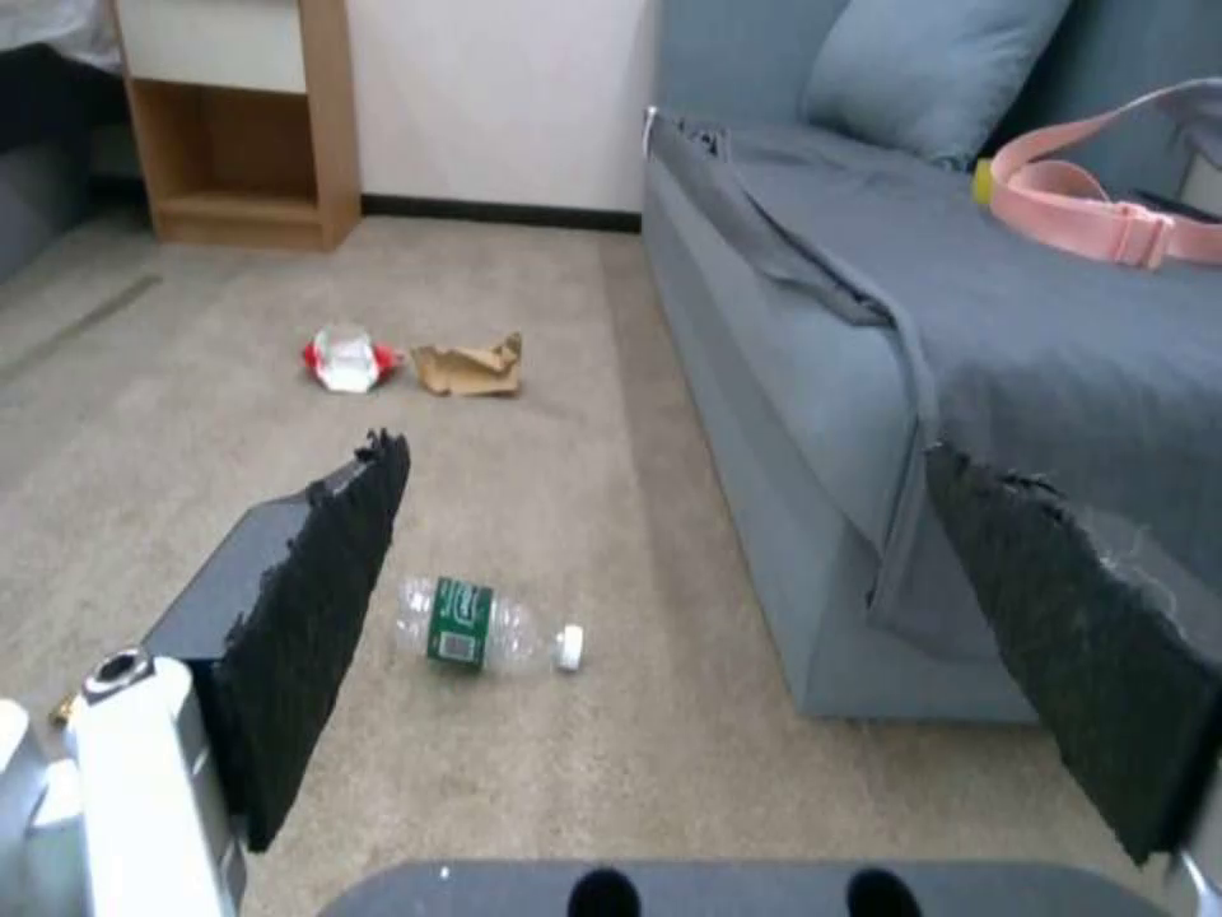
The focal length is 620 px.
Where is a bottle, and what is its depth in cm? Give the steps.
Pixel: (456, 622)
Opposite edges: (399, 608), (580, 652)
Size in the image = sqrt((580 - 399)^2 + (652 - 608)^2) = 186 px
True size: about 17.3 cm
Depth = focal length * true size / size in the image = 620 * 17.3 / 186 = 57.7 cm
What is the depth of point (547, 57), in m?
1.679
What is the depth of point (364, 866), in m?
0.460
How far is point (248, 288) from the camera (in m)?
1.302
